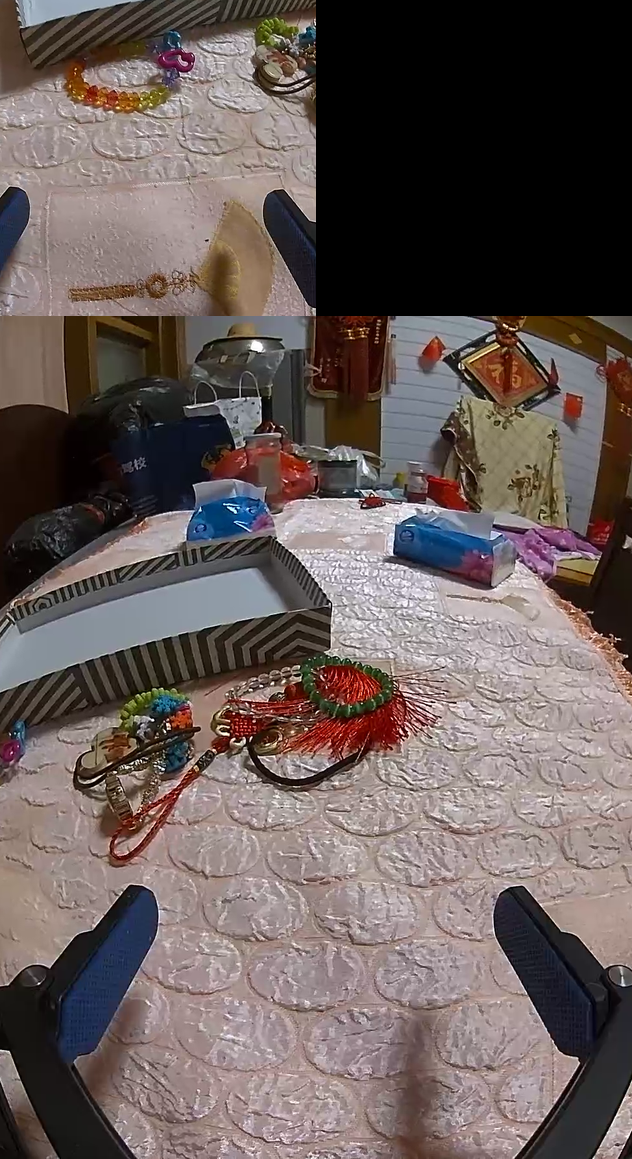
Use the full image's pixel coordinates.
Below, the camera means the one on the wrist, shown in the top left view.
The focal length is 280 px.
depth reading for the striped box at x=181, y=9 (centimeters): 17.9
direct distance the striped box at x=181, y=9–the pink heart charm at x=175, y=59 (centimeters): 4.3
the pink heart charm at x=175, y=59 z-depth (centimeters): 17.2
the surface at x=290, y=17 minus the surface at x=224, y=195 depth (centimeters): 8.0
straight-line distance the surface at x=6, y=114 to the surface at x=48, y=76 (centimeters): 3.9
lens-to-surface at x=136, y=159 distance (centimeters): 15.4
